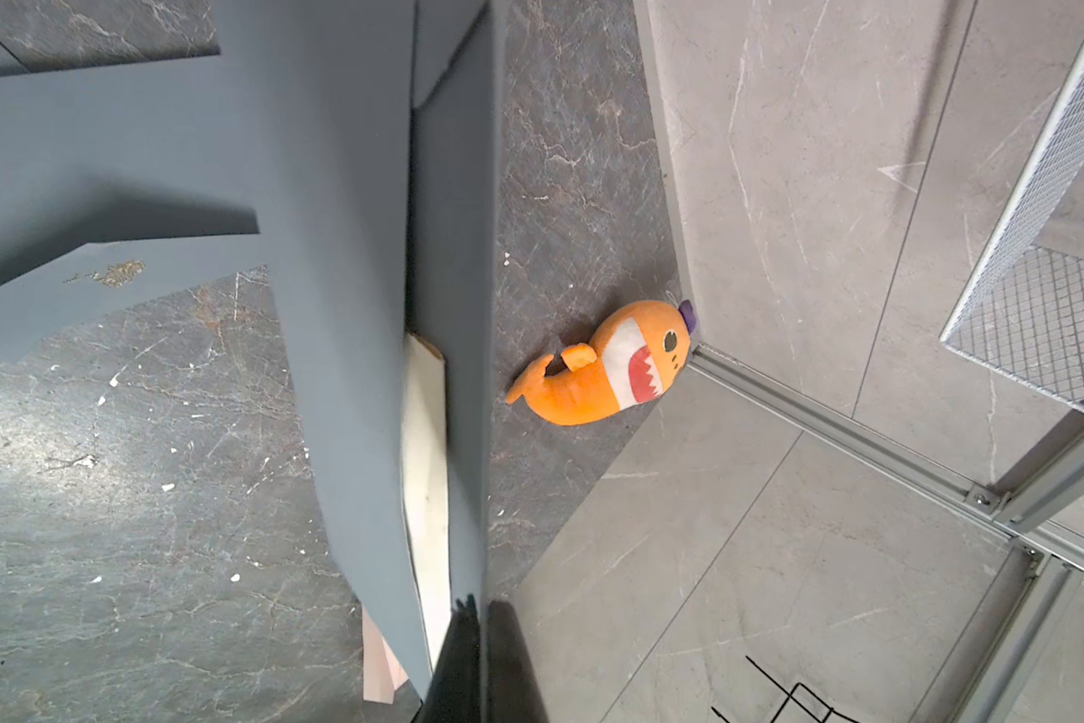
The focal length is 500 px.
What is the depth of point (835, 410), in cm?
75.7
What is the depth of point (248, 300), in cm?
32.3
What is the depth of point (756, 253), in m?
0.62
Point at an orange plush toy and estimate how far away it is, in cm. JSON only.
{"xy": [626, 365], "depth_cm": 55.4}
